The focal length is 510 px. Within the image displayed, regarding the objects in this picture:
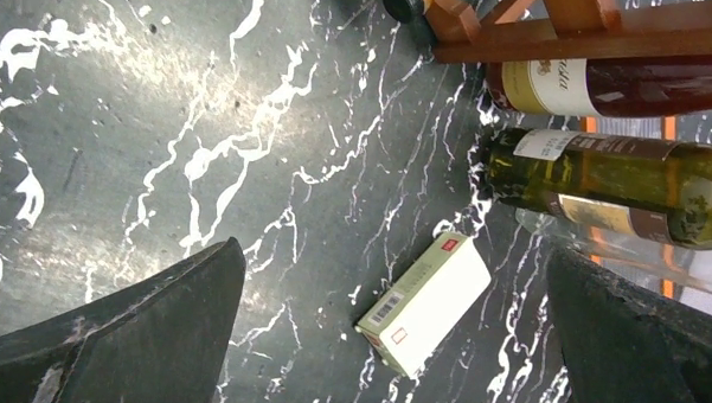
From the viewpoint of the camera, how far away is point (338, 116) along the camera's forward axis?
0.373 meters

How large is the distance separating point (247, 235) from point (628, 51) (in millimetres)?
263

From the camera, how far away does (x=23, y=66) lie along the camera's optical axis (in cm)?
27.1

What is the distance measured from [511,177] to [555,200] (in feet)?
0.155

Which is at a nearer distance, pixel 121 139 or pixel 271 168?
pixel 121 139

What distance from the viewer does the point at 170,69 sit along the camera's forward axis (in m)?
0.308

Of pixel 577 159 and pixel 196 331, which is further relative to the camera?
pixel 577 159

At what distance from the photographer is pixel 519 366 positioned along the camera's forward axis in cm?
54.9

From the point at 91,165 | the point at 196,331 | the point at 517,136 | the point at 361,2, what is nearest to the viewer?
the point at 196,331

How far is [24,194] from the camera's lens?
11.12 inches

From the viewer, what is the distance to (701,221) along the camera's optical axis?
0.310 meters

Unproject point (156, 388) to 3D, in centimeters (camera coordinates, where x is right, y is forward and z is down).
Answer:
(-3.8, 10.2, 3.6)

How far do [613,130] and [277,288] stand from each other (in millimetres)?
421

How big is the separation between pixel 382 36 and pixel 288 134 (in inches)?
4.11

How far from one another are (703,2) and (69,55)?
1.092ft

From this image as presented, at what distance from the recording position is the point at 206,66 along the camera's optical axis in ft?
1.046

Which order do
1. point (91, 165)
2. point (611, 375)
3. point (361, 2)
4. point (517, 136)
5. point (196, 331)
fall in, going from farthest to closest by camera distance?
1. point (517, 136)
2. point (361, 2)
3. point (91, 165)
4. point (196, 331)
5. point (611, 375)

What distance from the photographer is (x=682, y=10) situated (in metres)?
0.253

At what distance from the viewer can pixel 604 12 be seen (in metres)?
0.278

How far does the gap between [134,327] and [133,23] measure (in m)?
0.249

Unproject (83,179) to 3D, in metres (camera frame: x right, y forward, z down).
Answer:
(-0.150, 0.295, -0.012)

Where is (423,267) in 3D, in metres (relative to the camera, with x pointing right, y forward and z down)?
(0.056, 0.421, 0.054)

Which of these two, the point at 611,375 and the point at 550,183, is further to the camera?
the point at 550,183
